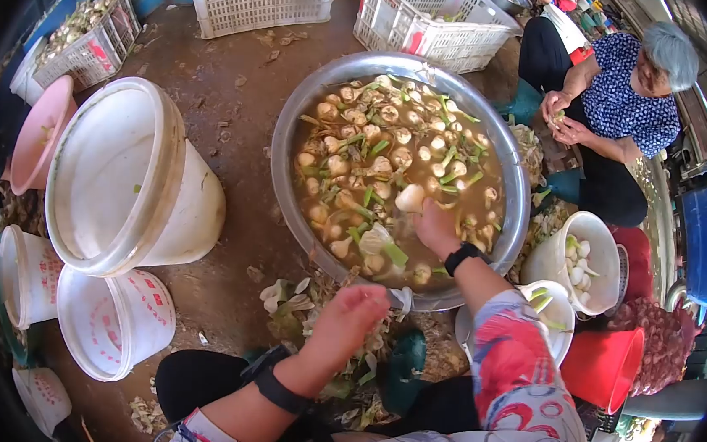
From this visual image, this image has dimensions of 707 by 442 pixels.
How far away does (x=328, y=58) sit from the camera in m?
0.752

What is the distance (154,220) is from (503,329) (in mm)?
471

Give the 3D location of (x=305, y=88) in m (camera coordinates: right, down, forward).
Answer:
(-0.113, -0.303, 0.535)

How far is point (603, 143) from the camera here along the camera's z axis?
51.2 cm

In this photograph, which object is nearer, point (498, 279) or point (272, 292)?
point (498, 279)

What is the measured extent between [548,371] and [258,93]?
2.917 ft

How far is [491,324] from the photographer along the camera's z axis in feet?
0.989

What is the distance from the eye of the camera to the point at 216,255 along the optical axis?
1.920 feet

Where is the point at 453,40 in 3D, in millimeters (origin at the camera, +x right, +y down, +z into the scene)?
(310, -563, 621)

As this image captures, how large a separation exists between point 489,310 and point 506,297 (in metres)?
0.030

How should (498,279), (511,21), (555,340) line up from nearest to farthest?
(498,279) < (555,340) < (511,21)

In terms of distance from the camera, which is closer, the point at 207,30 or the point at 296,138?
the point at 296,138

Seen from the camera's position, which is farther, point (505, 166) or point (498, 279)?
point (505, 166)

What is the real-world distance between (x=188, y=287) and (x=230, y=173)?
12.53 inches

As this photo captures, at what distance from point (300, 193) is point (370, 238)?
0.172 m

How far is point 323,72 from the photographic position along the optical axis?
547 mm

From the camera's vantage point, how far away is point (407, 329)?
626mm

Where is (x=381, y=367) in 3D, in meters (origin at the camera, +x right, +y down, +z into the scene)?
(0.072, 0.383, 0.598)

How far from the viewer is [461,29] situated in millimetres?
559

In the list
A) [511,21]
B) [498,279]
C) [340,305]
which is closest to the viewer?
[340,305]

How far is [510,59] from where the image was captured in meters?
1.057

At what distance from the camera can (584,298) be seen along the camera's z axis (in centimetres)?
46.6

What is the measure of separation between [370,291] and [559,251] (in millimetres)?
500
